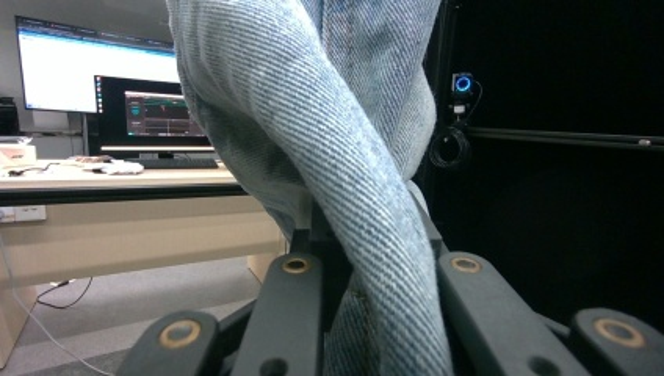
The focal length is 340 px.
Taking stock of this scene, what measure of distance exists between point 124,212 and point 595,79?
5.862 ft

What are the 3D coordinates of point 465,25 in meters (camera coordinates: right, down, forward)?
(0.556, -0.664, 1.379)

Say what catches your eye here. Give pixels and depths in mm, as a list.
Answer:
- fabric (329, 141): 69 mm

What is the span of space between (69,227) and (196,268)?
3.539 feet

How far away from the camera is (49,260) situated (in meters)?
1.343

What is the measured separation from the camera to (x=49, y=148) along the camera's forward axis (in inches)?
156.32

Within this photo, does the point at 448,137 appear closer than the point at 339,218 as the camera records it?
No

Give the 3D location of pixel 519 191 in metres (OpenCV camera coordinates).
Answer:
(0.705, 0.015, 1.257)

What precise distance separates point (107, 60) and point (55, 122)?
959 mm

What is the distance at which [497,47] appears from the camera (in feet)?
4.193

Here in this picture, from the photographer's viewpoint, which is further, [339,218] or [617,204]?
[617,204]

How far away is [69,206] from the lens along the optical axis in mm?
1328

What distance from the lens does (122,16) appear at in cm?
398.5

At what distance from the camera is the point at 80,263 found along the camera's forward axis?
4.598ft

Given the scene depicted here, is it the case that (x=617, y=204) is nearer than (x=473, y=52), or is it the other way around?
(x=617, y=204)

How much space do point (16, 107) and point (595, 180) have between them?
17.191ft

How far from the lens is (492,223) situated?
1355 millimetres

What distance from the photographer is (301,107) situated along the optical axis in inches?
2.75
